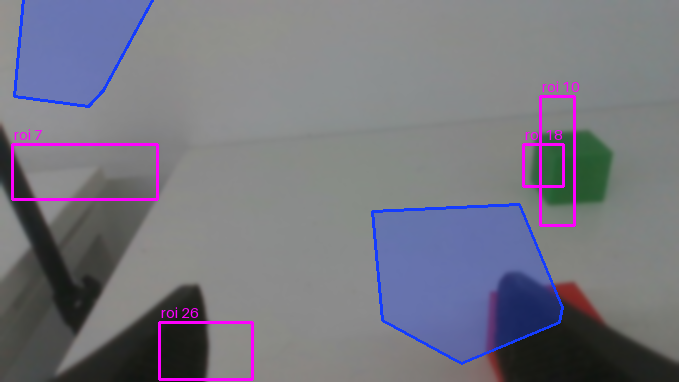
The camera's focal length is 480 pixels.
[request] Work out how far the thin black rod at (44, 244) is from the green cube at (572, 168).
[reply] ~0.480 m
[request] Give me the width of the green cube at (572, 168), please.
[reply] 0.070 m wide.
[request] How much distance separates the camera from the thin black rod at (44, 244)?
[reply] The camera is 0.432 m from the thin black rod at (44, 244).
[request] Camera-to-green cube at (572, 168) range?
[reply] Looks like 0.435 m.
